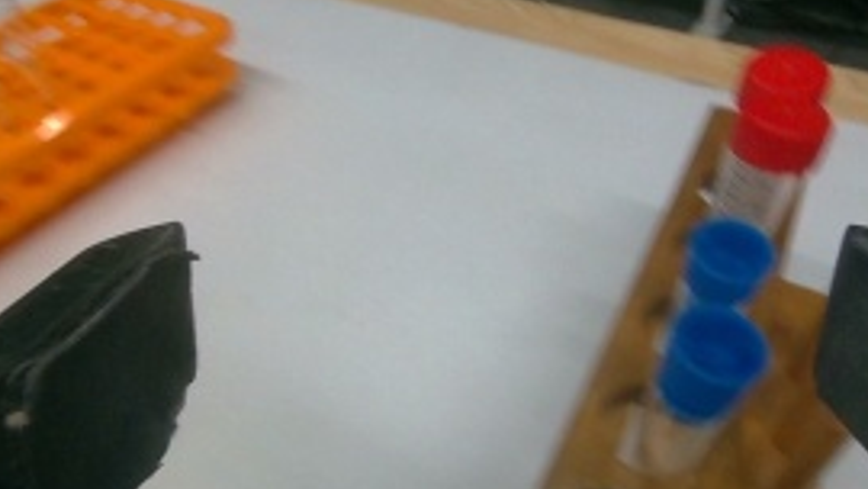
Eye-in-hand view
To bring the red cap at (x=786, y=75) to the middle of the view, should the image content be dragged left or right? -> left
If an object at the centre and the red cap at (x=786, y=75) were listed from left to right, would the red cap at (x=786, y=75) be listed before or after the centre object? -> after
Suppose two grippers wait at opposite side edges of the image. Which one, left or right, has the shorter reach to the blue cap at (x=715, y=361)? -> right
